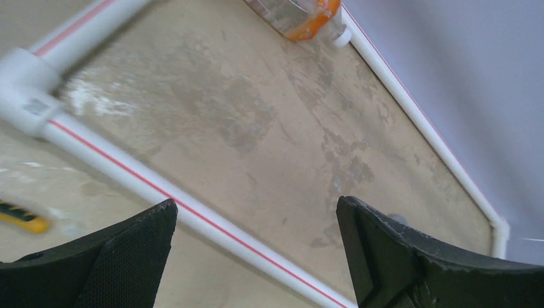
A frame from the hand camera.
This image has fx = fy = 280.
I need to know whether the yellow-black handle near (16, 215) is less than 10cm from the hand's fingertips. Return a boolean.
False
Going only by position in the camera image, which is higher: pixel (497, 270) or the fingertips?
The fingertips
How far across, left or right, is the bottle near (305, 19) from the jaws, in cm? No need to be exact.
4cm to the right
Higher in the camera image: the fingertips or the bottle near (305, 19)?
The bottle near (305, 19)
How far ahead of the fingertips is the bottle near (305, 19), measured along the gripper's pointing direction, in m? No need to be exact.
0.27m
